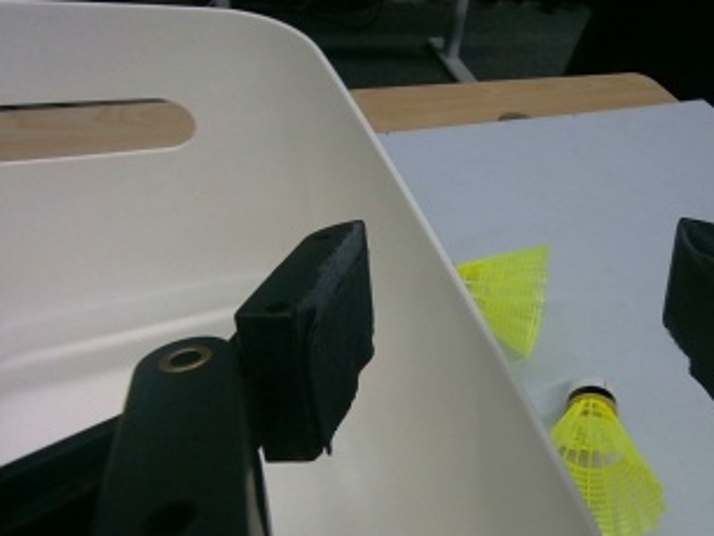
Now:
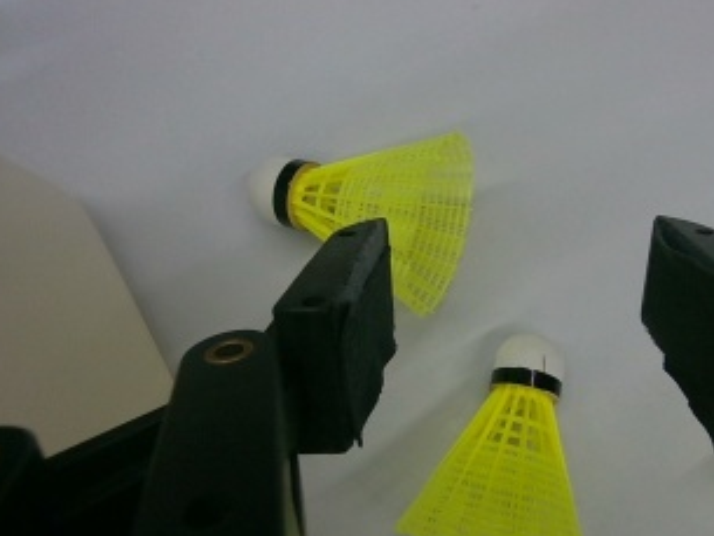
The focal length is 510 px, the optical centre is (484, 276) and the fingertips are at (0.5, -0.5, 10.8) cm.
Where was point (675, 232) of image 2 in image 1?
[701, 235]
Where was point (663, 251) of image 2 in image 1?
[689, 253]
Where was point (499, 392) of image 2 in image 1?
[576, 403]
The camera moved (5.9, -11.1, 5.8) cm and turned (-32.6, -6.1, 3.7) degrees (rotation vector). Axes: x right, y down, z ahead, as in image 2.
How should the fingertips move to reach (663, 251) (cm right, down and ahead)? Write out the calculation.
Match in image 1: (689, 253)
Lens distortion: small
Without the rotation = (689, 253) rotated by (32.6, 6.1, -3.7) degrees = (802, -118)
Shift in y = -118 - 251 = -369 px
Pixels from centre = -118 - 276 = -394 px
Depth = (focal length × move down - pixels from centre × move ahead) / shift = (510 × (-11.1) - (-394) × 5.8) / (-369) = (-5661 - (-2285.2)) / (-369) = -3375.8 / (-369) = 9.1 cm
Right of the camera = (x - centre x) × depth / focal length = (663 - 484) × 9.1 / 510 = 3.2 cm
Down from the camera = (y - centre y) × depth / focal length = (251 - 276) × 9.1 / 510 = -0.4 cm
From the fingertips = (right, down, depth) - fingertips = (3.2, -0.4, 9.1) - (0.5, -0.5, 10.8) = (2.7, 0.1, -1.7) cm
Is that point where the fingertips would close? maybe
